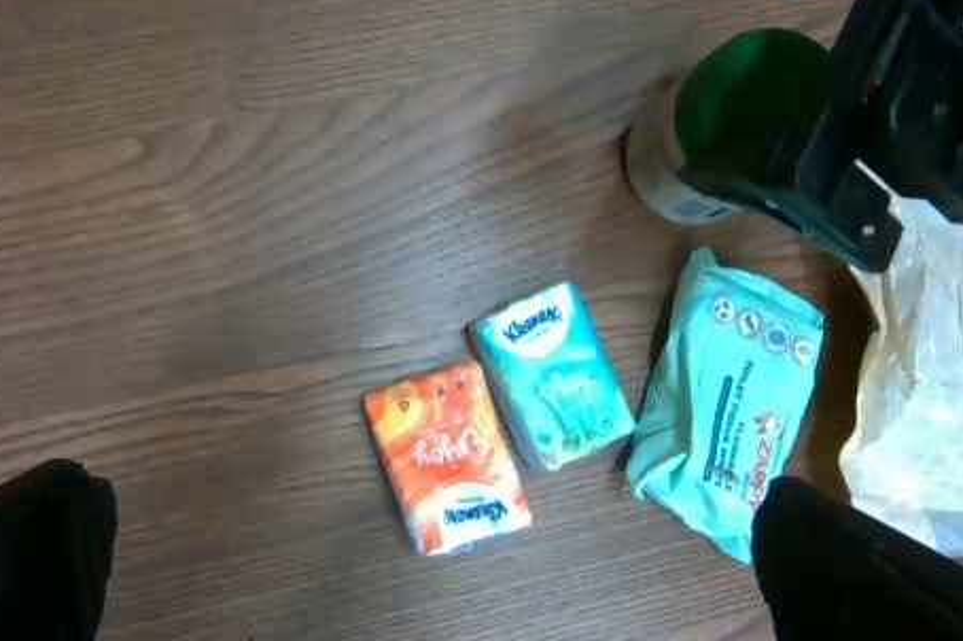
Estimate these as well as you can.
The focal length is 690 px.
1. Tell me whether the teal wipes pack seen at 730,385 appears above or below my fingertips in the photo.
above
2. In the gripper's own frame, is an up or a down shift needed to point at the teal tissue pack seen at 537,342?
down
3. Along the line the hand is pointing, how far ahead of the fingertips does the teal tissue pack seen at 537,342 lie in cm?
18.5 cm
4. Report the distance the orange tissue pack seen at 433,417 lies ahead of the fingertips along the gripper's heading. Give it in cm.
16.3 cm
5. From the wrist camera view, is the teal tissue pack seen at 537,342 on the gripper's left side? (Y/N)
N
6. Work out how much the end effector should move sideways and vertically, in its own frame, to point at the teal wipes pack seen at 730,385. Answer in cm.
right 13.7 cm, then down 11.7 cm
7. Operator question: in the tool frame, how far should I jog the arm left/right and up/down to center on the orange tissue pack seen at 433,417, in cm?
right 0.2 cm, then down 11.6 cm
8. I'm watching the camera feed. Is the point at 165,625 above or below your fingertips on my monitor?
below
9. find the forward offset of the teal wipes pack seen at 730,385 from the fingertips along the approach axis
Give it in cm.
18.7 cm
